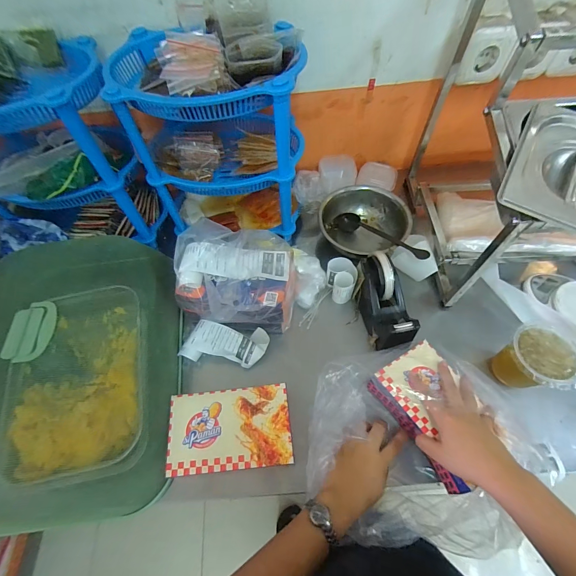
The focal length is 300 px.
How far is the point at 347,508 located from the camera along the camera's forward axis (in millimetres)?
374

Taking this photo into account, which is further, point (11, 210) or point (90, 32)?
point (11, 210)

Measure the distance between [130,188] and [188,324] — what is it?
362 millimetres

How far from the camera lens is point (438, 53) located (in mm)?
568

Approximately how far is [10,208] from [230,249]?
476mm

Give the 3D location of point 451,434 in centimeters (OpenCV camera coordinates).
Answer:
(19.6, 17.7, 36.3)

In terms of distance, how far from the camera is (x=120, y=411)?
44.2 cm

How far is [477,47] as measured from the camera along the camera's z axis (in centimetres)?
52.4

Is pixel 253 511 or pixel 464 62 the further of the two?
pixel 253 511

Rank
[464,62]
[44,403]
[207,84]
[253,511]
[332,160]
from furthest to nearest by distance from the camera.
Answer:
[253,511], [332,160], [464,62], [44,403], [207,84]

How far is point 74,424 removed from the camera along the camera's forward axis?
1.399 feet

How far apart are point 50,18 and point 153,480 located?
725 millimetres

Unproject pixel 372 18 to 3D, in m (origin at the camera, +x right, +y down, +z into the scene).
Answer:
(0.137, -0.441, 0.520)

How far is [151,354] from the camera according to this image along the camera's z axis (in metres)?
0.498

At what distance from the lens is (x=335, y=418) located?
0.459 m

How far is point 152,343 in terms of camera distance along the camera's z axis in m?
0.508

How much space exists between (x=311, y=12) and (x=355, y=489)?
28.18 inches

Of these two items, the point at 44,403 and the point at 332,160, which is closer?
the point at 44,403

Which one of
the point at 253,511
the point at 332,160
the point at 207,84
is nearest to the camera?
the point at 207,84

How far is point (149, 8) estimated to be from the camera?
476 mm

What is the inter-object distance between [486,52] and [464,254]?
34.3 cm

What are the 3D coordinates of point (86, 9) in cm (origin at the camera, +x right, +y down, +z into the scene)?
(-31.4, -43.0, 47.7)

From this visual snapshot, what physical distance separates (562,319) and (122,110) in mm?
768
